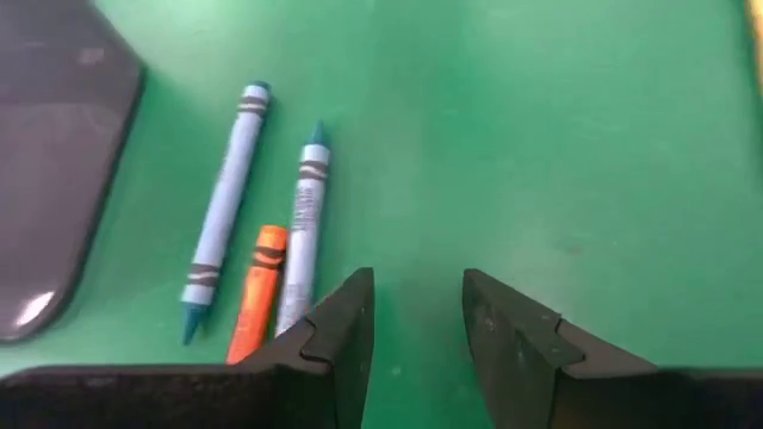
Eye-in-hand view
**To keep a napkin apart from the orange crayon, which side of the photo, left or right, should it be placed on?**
Right

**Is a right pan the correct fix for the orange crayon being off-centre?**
No

